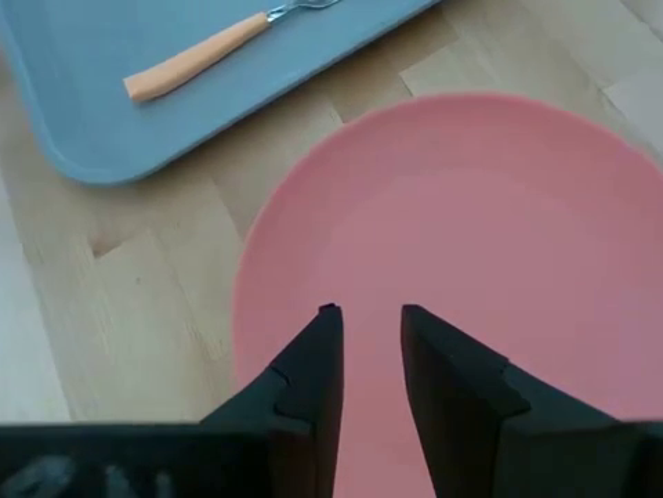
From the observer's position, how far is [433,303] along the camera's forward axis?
0.250 metres

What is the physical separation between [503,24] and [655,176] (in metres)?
0.134

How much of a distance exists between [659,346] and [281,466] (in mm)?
257

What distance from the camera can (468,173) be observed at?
0.872ft

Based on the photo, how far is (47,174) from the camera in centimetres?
32.2

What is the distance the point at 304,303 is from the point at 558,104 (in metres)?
0.194

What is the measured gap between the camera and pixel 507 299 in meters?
0.244

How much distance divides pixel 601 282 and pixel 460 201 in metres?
0.086

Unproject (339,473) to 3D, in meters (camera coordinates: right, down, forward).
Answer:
(0.004, 0.119, 0.235)

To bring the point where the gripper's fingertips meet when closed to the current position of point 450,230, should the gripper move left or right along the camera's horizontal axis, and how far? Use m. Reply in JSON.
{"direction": "right", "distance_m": 0.059}

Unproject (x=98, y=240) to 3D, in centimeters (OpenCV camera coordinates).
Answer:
(-15.7, -0.6, 30.0)

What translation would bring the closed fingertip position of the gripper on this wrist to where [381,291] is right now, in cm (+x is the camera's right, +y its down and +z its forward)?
(1.9, 0.5, 14.8)

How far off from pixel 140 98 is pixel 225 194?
98 mm

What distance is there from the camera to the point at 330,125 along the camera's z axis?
0.292 metres

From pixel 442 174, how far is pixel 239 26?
176mm

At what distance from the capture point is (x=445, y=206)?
0.864 ft

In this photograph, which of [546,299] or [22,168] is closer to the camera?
[546,299]

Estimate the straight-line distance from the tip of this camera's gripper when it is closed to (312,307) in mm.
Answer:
154

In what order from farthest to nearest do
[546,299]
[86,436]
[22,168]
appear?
[22,168], [546,299], [86,436]

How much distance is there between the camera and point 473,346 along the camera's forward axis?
0.268ft

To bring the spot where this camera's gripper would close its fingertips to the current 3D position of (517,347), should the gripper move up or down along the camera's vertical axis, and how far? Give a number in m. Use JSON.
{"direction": "down", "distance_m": 0.034}

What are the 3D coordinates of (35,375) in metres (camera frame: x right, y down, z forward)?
(-0.189, 0.081, 0.282)

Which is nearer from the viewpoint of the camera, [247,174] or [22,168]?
[247,174]

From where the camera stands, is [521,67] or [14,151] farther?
[14,151]

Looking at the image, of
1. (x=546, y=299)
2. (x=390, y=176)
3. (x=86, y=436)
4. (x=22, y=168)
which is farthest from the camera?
(x=22, y=168)

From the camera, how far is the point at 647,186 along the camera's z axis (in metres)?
0.241

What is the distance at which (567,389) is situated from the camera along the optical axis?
22.8 cm
